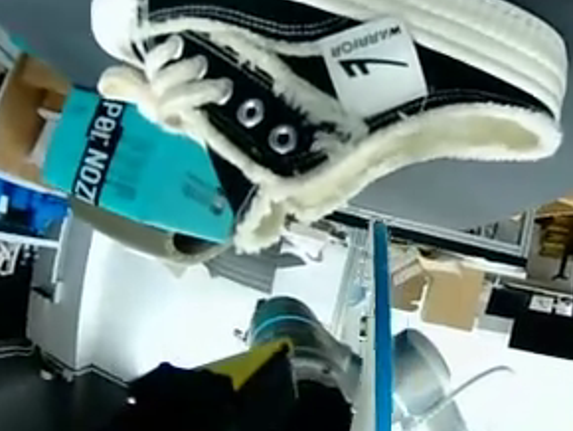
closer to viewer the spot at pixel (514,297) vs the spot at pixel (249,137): The spot at pixel (249,137)
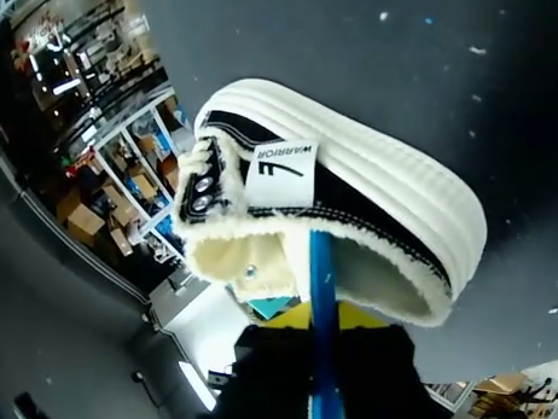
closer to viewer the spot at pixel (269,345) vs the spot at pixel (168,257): The spot at pixel (269,345)
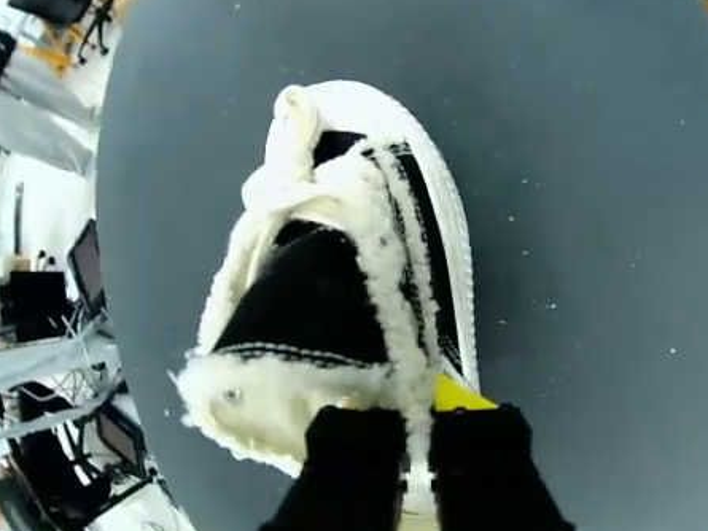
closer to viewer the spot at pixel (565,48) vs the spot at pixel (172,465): The spot at pixel (565,48)
